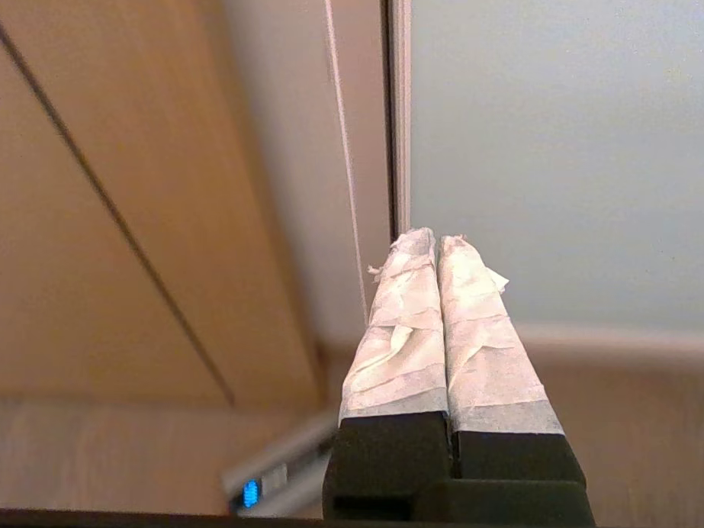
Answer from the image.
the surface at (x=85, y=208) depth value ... 0.558 m.
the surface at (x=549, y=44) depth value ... 0.497 m.
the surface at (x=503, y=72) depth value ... 0.527 m.
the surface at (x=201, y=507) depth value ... 0.808 m.
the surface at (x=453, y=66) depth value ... 0.532 m.
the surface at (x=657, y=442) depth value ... 0.790 m.
